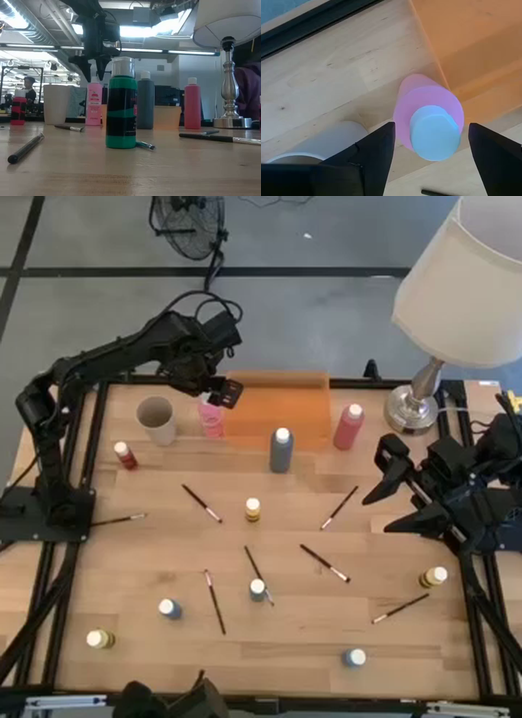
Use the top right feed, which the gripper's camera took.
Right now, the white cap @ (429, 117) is 1.8 cm from the gripper tips.
